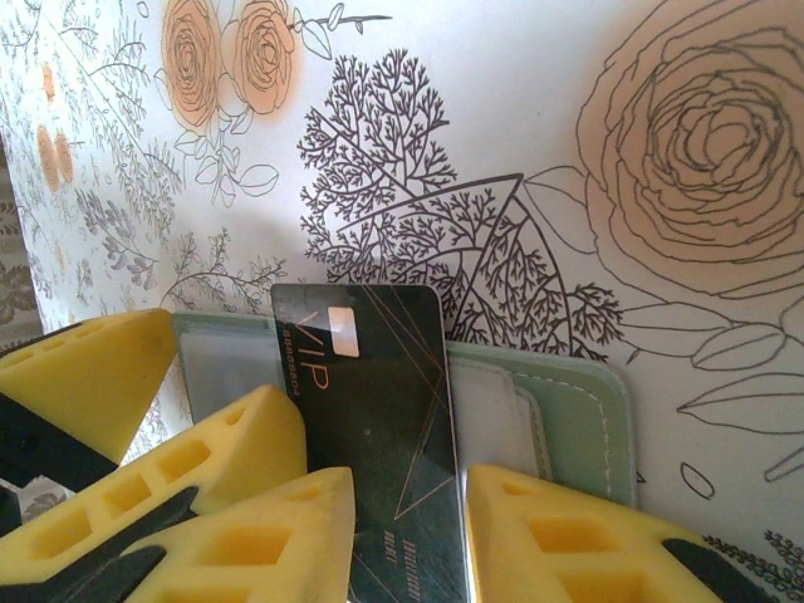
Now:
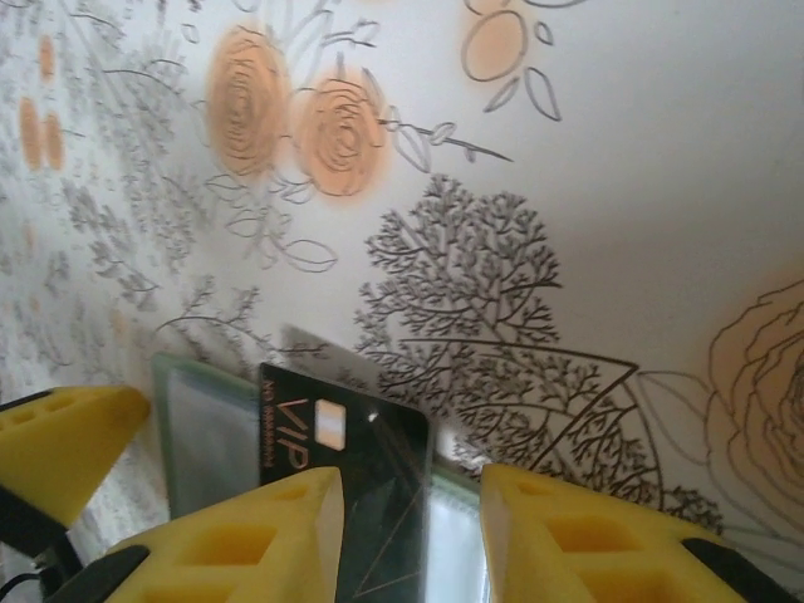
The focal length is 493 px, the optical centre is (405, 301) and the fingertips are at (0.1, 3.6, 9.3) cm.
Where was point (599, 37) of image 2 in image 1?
out of view
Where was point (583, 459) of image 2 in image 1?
[497, 289]
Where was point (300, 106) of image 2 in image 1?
[230, 40]
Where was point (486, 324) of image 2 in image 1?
[399, 186]
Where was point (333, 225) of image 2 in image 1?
[271, 142]
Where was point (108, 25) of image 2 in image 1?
[85, 30]
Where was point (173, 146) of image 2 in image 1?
[147, 121]
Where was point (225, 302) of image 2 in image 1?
[205, 253]
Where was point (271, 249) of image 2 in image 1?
[230, 186]
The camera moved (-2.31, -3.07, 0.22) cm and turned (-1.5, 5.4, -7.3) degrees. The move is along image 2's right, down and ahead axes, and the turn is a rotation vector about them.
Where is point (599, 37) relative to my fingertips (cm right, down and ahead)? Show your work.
Match in image 1: out of view, so can't triangulate
Depth ≈ 7.4 cm
Right of the camera = (x - centre x) × depth / focal length = (599 - 405) × 7.4 / 493 = 2.9 cm
Down from the camera = (y - centre y) × depth / focal length = (37 - 301) × 7.4 / 493 = -4.0 cm
Offset = (right, down, depth) - fingertips = (2.9, -4.0, 7.4) - (0.1, 3.6, 9.3) = (2.8, -7.6, -1.9) cm
If I closed now, would that point be between the fingertips? no
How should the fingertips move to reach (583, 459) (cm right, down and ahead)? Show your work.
Match in image 1: (497, 289)
Lens distortion: small
Without the rotation = (497, 289) rotated by (1.5, -5.4, 7.3) degrees = (451, 285)
Parallax in y = 285 - 459 = -174 px
Pixels from centre = 285 - 301 = -16 px
Depth = (focal length × move down - pixels from centre × move ahead) / parallax = (493 × (-3.07) - (-16) × 0.22) / (-174) = (-1513.51 - (-3.52)) / (-174) = -1509.99 / (-174) = 8.7 cm
Right of the camera = (x - centre x) × depth / focal length = (583 - 405) × 8.7 / 493 = 3.1 cm
Down from the camera = (y - centre y) × depth / focal length = (459 - 301) × 8.7 / 493 = 2.8 cm
Offset = (right, down, depth) - fingertips = (3.1, 2.8, 8.7) - (0.1, 3.6, 9.3) = (3.0, -0.8, -0.6) cm
If I closed now, would that point be between the fingertips? maybe
